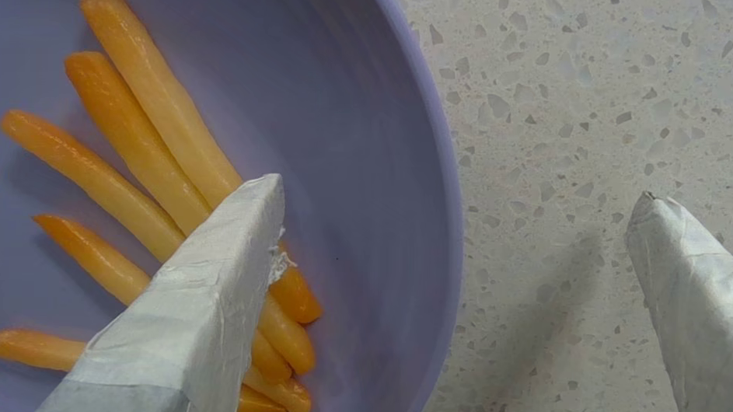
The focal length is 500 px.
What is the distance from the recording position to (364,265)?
0.453 feet

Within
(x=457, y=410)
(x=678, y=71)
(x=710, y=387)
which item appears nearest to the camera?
(x=710, y=387)

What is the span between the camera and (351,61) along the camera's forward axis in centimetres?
12.2

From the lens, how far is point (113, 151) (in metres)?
0.138

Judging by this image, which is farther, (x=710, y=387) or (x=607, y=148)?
(x=607, y=148)

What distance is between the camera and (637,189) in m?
0.126

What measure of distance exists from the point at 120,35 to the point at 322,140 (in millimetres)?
53

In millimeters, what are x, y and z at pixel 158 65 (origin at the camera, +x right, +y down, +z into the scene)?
(-51, -34, 129)

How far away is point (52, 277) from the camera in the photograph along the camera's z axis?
14.8cm

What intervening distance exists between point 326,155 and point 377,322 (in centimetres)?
4.7

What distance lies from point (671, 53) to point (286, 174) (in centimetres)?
10.1

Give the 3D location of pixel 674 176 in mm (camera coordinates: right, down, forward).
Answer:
(80, -8, 123)

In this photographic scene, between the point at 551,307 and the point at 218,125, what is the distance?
105mm

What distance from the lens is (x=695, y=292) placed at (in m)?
0.089

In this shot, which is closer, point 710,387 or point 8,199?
point 710,387

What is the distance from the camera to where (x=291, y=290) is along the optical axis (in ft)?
0.460

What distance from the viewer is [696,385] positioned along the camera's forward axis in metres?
0.086
